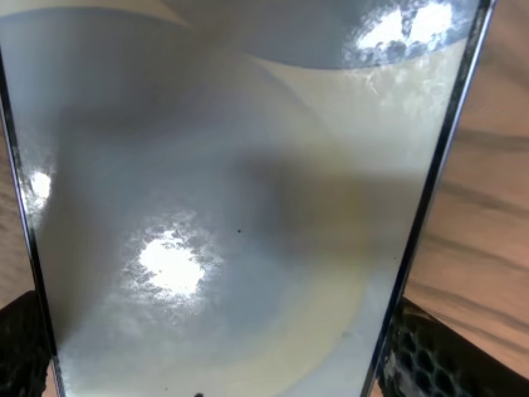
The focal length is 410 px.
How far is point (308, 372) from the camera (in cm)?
8.6
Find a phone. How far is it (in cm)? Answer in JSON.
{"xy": [234, 77], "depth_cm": 6.3}
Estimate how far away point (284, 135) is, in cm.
6.7
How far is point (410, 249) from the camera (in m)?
0.075
